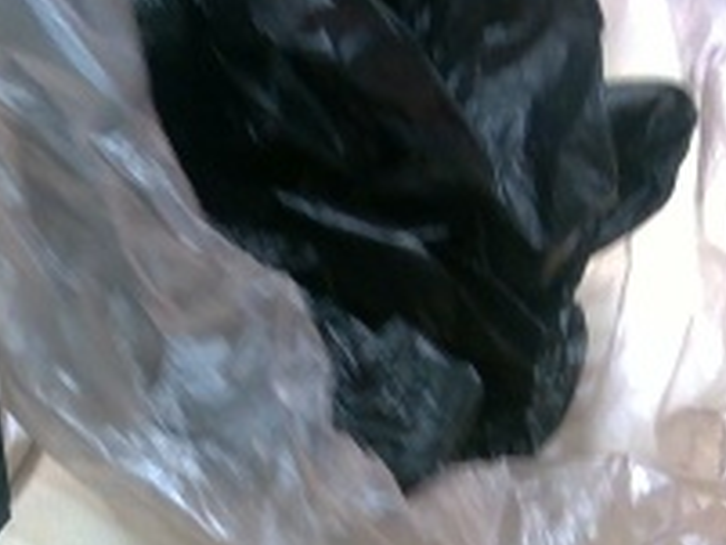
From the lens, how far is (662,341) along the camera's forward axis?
0.203 m

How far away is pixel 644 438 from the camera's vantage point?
182 mm

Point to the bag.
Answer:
(153, 323)

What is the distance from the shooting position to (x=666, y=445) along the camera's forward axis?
0.180 metres

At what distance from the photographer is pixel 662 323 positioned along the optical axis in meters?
0.206

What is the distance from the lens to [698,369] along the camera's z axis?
196mm

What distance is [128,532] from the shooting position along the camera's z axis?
169 mm
